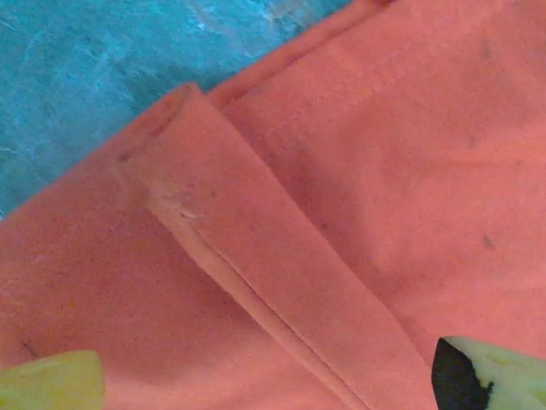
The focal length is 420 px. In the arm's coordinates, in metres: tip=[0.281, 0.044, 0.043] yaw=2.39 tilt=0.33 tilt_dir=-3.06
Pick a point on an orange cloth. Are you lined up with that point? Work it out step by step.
Orange cloth: pixel (277, 268)
Where the gripper would land: (249, 316)
Error right in the image ≈ 0.008 m
Error up in the image ≈ 0.013 m
Image right, in the arm's axes = (cos(yaw), sin(yaw)) = (cos(2.39), sin(2.39)) = (-0.731, 0.683)
Image up, in the arm's axes = (-sin(yaw), cos(yaw)) = (-0.683, -0.731)
Move = error right × image right + error up × image up = 0.008 × (-0.731, 0.683) + 0.013 × (-0.683, -0.731) = (-0.015, -0.004) m
New position = tip + move = (0.281, 0.044) + (-0.015, -0.004) = (0.266, 0.040) m
Distance to move = √((-0.015)² + (-0.004)²) = 0.016 m
Lined up (within 0.02 m)? 0.016 < 0.02, so yes
